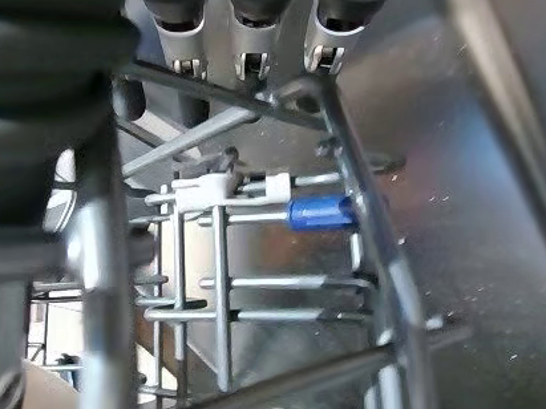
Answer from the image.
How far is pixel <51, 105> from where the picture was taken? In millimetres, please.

roughly 55mm

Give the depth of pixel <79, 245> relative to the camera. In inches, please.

roughly 2.3in

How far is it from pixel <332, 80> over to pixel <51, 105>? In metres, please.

roughly 0.099m

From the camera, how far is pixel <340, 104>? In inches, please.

roughly 5.5in

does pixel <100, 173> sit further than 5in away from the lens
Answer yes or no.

no

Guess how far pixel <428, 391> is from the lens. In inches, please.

roughly 4.1in

